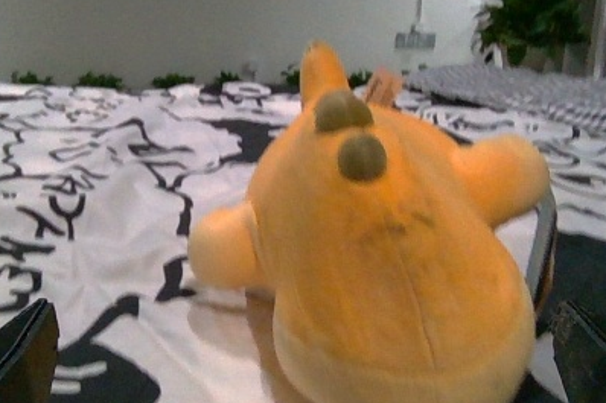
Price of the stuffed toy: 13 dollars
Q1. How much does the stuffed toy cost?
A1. 13 dollars

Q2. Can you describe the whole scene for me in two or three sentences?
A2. A soft orange-yellow stuffed toy with stubby limbs and two dark round spots sits on a white cloth printed with bold black markings. Behind it are a pale wall, some green plants and a grey and white patterned fabric on the right. Dark gripper fingertips show at the lower left and right edges.

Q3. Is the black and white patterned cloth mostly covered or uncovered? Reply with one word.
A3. Uncovered

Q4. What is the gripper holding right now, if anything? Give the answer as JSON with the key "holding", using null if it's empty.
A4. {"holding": null}

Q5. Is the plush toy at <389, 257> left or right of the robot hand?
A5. right

